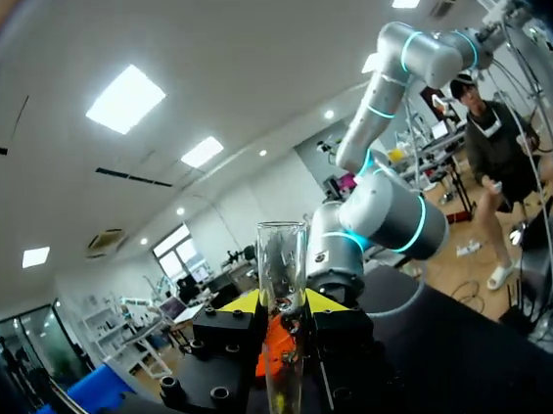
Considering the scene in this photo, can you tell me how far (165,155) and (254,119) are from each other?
1.523 meters

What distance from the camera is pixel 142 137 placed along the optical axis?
1.870m

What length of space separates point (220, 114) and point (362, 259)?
270.2cm

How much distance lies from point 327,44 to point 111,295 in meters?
6.242

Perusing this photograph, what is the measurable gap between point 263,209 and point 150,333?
12.850 feet

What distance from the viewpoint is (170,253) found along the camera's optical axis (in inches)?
213.54

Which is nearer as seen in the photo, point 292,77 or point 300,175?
point 292,77

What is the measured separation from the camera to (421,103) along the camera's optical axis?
180.26 inches

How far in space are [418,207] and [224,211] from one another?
5.372m

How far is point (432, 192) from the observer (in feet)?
9.936

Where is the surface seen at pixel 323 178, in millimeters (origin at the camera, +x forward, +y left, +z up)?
(5370, -1237, 753)

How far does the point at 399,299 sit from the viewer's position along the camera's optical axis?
1.326 ft

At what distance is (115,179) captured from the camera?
81.41 inches

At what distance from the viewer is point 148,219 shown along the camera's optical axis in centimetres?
380.4

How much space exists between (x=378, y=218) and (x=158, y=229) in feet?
17.494

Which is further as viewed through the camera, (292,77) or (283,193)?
(283,193)

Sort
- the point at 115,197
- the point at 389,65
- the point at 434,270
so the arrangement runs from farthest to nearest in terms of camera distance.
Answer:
the point at 115,197, the point at 434,270, the point at 389,65

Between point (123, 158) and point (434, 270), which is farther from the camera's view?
point (123, 158)

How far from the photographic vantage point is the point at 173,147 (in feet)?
8.114

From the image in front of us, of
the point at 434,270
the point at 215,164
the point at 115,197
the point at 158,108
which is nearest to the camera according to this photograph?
the point at 434,270

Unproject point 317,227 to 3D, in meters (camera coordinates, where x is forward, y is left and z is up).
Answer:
(0.374, -0.075, -0.037)

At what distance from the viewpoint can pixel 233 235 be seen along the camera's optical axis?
5.325 metres

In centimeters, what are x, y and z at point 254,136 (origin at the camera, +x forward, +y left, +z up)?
(377.3, 41.0, 133.5)
